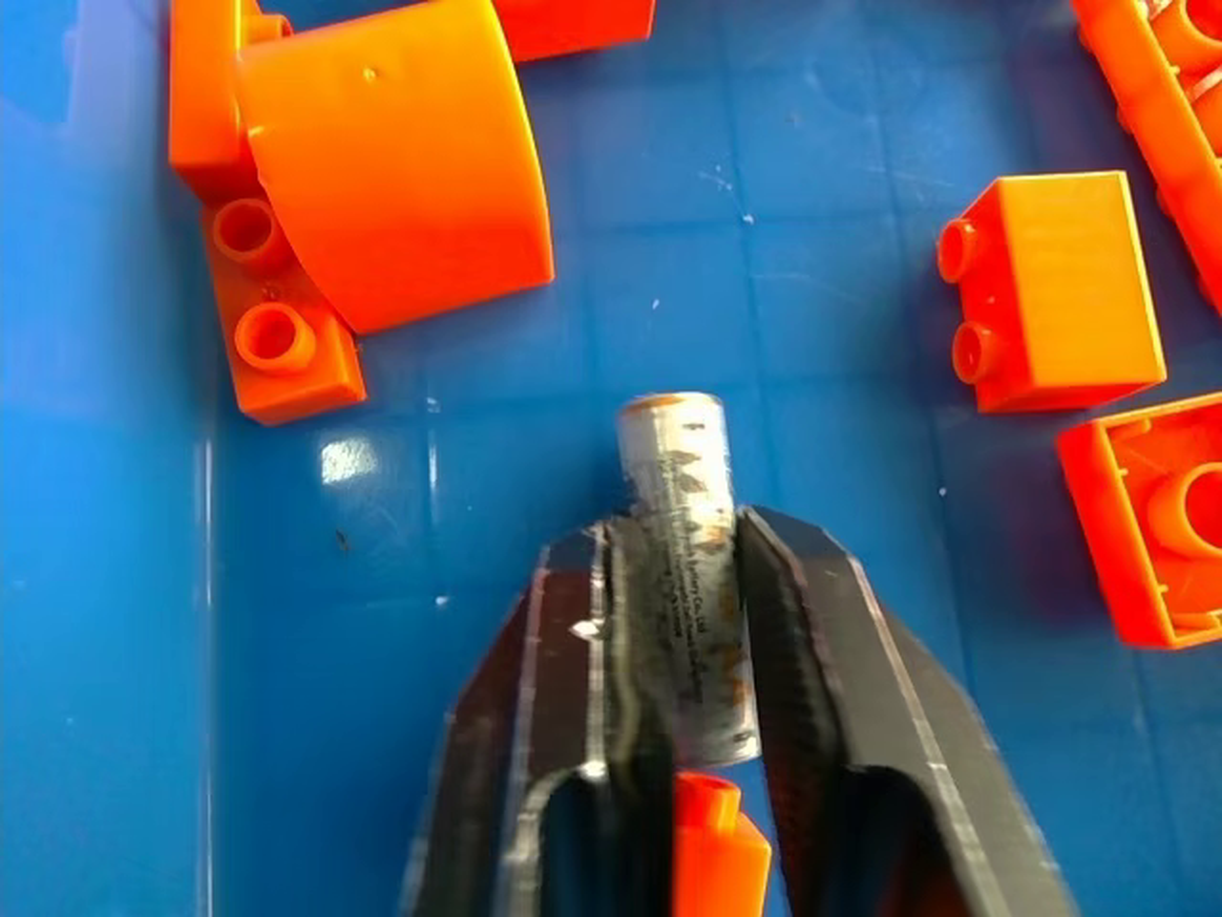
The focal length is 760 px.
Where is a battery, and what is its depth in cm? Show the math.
Position in the image: (680, 488)
Edges: (668, 394), (709, 765)
Size in the image = √((709 − 668)² + (765 − 394)²) = 373 px
Physical size ≈ 4.6 cm
Distance from the camera = focal length × physical size ÷ size in the image = 760 × 4.6 ÷ 373 = 9.4 cm
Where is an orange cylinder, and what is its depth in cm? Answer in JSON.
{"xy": [392, 155], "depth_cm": 8.6}
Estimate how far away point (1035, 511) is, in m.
0.11
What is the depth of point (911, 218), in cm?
12.0
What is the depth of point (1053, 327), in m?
0.10
